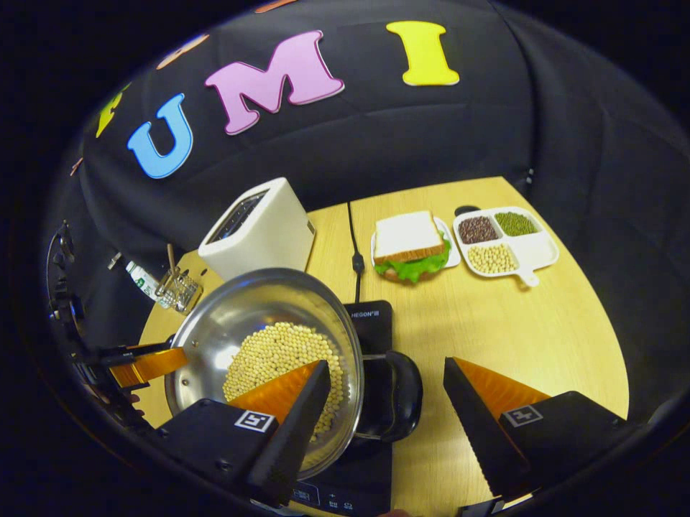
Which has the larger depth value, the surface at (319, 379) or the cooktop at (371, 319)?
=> the cooktop at (371, 319)
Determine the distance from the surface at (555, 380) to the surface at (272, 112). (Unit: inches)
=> 31.9 inches
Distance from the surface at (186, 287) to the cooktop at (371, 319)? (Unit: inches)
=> 20.8 inches
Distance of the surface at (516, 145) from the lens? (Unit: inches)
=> 20.5 inches
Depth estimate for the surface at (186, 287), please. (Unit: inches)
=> 20.2 inches
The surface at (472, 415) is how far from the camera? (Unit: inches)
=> 2.8 inches
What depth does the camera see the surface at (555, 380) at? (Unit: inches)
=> 5.5 inches
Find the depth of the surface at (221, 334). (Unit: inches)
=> 11.0 inches
